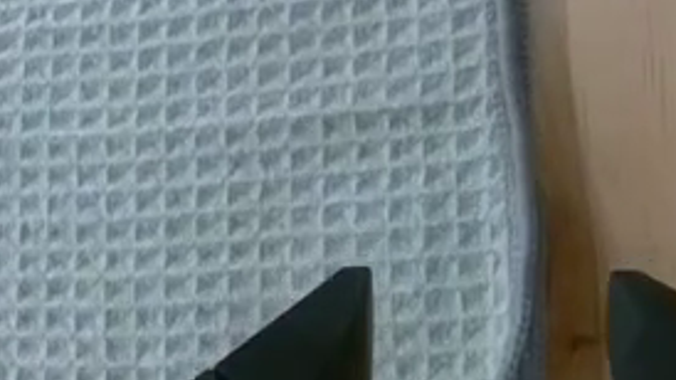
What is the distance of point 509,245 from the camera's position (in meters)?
0.17

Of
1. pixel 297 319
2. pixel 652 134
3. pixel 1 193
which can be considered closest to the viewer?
pixel 297 319

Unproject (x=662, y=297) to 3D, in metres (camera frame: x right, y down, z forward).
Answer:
(0.038, 0.013, 0.091)

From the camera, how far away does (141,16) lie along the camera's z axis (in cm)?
20.1

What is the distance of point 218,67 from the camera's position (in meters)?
0.19

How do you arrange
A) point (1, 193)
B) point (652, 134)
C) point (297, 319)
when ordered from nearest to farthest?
point (297, 319)
point (652, 134)
point (1, 193)

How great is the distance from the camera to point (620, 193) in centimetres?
16.8

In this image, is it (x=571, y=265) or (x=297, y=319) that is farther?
(x=571, y=265)

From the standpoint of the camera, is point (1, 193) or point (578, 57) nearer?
point (578, 57)

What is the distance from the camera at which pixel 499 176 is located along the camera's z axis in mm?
172

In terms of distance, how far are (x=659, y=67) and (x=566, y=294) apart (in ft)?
0.18

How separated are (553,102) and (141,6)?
0.10 meters

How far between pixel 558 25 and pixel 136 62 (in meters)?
0.10

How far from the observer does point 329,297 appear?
0.10 m

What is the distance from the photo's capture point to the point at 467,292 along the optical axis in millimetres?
174

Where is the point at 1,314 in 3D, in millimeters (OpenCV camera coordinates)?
(-81, 30, 203)

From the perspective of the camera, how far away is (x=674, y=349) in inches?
3.15

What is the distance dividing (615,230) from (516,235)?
0.070ft

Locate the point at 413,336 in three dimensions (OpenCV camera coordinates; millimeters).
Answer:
(17, 32, 176)

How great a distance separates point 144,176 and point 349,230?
0.05 meters

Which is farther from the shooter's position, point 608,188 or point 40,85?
point 40,85

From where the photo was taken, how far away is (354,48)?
185 mm

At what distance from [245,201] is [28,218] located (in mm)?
56
